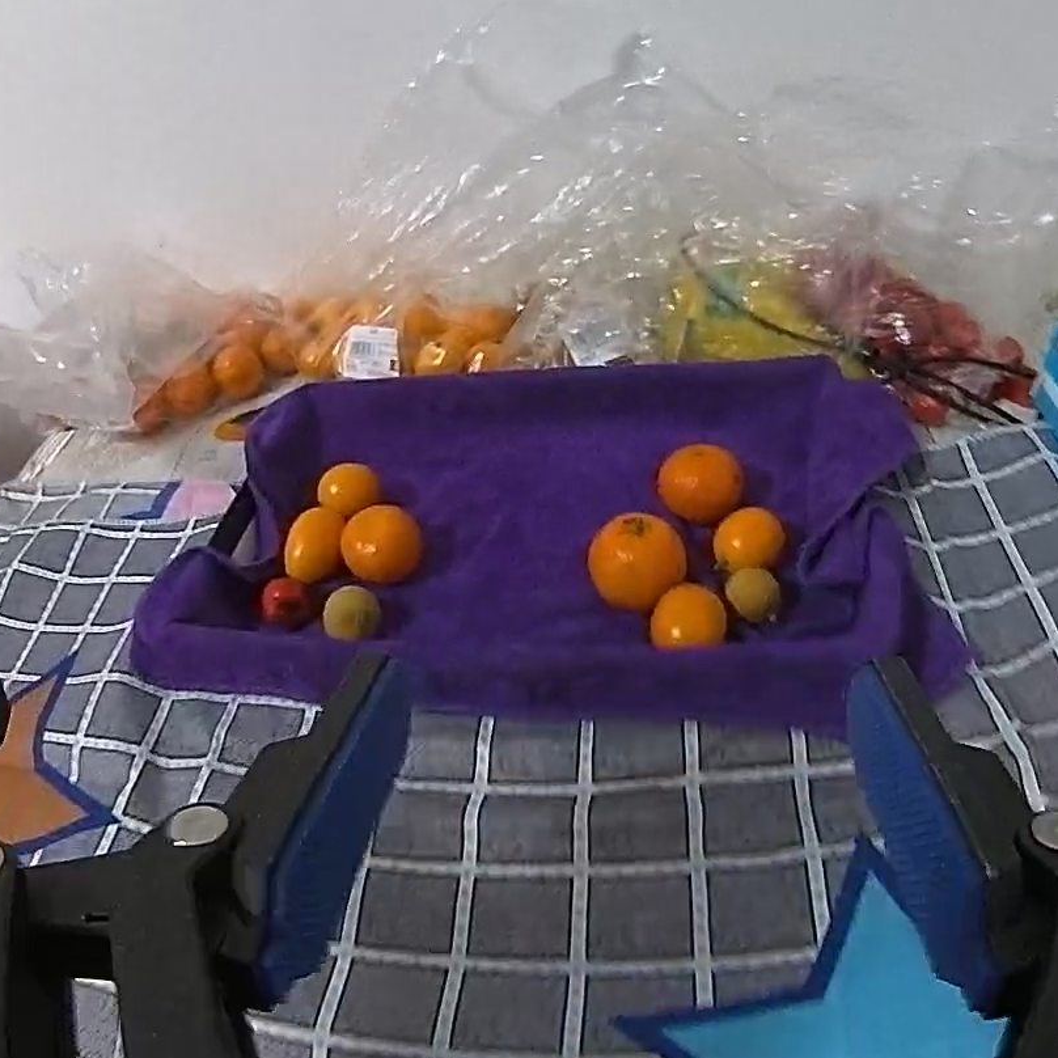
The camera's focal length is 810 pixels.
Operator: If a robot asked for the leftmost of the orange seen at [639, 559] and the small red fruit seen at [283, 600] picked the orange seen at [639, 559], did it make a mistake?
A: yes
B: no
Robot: A
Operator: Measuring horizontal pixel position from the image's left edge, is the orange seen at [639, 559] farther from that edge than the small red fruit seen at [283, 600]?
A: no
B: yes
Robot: B
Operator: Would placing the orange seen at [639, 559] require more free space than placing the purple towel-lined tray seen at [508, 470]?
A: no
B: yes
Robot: A
